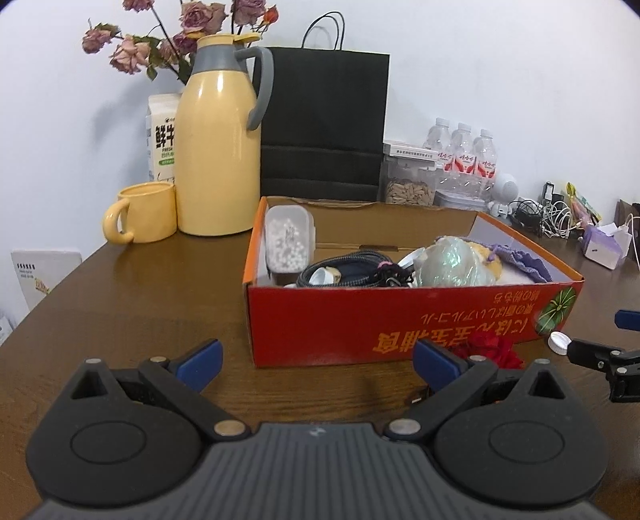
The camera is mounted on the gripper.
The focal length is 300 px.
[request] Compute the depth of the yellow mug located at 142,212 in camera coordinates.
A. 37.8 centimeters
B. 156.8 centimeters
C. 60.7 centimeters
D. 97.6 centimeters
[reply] A
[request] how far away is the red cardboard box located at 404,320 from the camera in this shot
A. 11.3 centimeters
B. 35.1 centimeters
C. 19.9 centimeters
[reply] C
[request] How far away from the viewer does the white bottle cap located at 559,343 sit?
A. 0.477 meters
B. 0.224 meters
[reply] B
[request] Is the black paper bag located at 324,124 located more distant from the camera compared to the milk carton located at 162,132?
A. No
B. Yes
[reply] B
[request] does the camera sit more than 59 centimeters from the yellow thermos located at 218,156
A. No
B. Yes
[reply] A
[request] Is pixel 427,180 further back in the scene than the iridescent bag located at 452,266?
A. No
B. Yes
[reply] B
